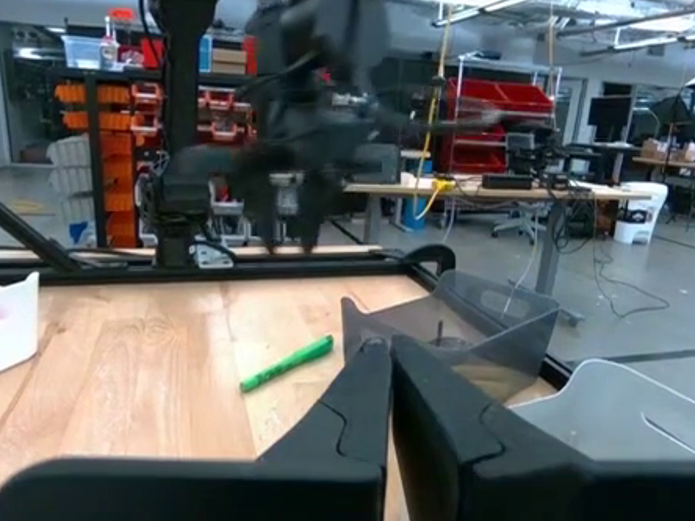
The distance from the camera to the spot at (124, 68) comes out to 94.4 inches.
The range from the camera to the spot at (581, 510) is 1.4 inches.
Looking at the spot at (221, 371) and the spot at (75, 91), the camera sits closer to the spot at (221, 371).
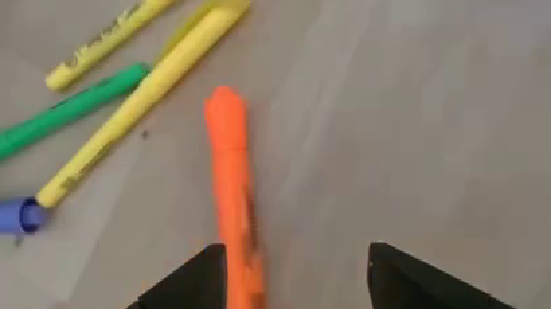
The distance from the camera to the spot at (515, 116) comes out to 8.2 inches.
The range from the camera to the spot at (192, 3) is 8.7 inches.
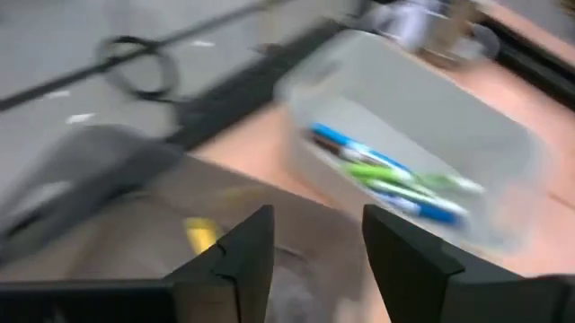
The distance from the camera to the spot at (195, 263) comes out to 2.5 inches.
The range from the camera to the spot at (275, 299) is 8.7 inches.
